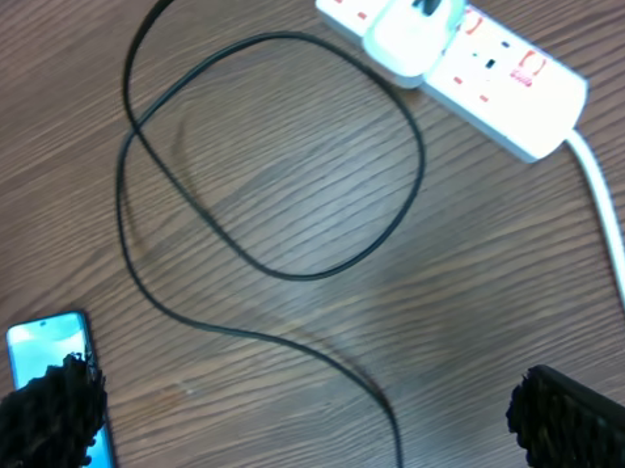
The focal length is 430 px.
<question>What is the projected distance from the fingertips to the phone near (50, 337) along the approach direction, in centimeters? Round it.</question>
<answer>The forward offset of the phone near (50, 337) from the gripper's fingertips along the gripper's pointing direction is 21 cm.</answer>
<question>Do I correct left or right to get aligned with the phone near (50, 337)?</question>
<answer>The phone near (50, 337) is positioned to the gripper's left.</answer>
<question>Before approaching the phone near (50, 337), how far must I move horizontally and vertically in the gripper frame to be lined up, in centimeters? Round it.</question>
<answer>The in-plane displacement from the gripper axis to the phone near (50, 337) amounts to 23 cm to the left and 16 cm down.</answer>
